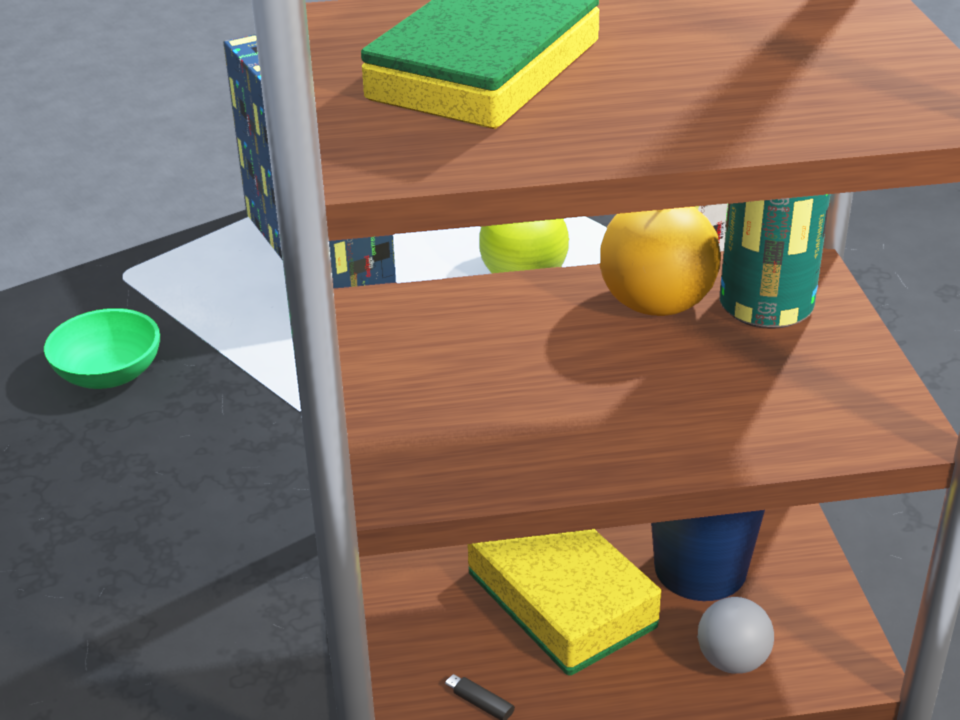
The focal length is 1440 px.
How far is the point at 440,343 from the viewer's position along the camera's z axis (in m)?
0.79

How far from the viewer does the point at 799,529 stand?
0.92 metres

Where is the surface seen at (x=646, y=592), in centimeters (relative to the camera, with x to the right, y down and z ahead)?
(9.6, 13.5, 83.3)

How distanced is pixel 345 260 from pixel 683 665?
0.43 m

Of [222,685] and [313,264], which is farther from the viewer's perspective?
[222,685]

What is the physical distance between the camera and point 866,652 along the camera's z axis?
0.83 metres

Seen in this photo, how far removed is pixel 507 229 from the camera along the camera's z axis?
3.737 feet

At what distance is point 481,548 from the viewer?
86.6cm

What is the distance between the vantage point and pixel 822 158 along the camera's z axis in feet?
1.94

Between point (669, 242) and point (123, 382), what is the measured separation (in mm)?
479

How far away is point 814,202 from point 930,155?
153mm

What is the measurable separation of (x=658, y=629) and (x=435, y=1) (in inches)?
15.53

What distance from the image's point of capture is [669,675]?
82.3 centimetres

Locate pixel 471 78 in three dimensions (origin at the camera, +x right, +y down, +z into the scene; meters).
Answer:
(-0.004, -0.119, 0.606)

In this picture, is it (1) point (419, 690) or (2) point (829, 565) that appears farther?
(2) point (829, 565)

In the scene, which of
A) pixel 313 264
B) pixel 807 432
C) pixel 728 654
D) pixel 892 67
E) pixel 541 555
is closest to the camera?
pixel 313 264

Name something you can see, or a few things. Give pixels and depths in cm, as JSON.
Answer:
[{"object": "plug", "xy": [480, 697], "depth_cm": 80.4}, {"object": "bowl", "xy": [103, 348], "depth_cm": 111.5}]

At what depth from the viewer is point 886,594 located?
0.89 meters
